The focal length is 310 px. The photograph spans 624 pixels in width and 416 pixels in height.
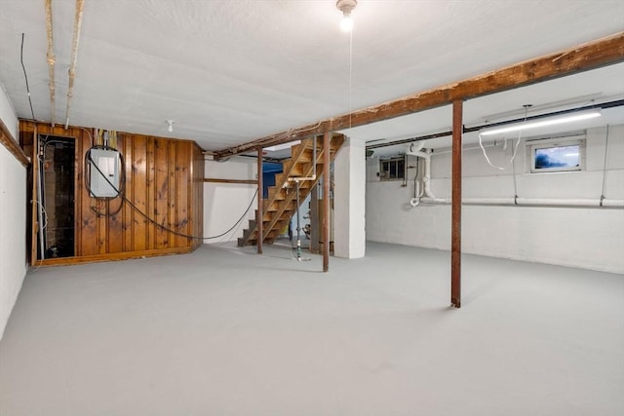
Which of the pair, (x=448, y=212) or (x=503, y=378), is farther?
(x=448, y=212)

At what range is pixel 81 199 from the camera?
480cm

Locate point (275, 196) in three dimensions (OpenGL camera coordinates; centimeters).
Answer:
(-66, 21, -563)

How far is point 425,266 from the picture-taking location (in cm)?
459

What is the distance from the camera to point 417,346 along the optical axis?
2051 mm

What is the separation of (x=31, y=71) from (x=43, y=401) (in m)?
2.63

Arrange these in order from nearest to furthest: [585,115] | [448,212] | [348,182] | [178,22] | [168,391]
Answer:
[168,391]
[178,22]
[585,115]
[348,182]
[448,212]

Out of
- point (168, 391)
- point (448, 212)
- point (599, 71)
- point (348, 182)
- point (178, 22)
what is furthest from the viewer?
point (448, 212)

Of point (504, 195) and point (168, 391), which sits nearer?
point (168, 391)

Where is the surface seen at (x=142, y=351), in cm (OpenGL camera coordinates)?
(-107, -91, -197)

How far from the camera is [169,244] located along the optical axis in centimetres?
559

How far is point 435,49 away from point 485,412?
7.37 feet

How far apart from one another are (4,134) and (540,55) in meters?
4.00

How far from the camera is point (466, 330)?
2.30 metres

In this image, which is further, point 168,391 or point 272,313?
point 272,313

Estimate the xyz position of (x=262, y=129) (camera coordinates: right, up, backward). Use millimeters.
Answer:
(-761, 1220, -4820)

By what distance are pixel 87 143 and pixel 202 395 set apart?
15.8ft

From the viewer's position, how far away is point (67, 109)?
373cm

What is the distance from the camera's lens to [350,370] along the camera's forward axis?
1.75 meters

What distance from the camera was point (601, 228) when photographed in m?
4.36

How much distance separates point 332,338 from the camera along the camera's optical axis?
216 cm

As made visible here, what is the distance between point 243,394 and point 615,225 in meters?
5.26

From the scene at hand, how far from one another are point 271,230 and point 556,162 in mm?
5155
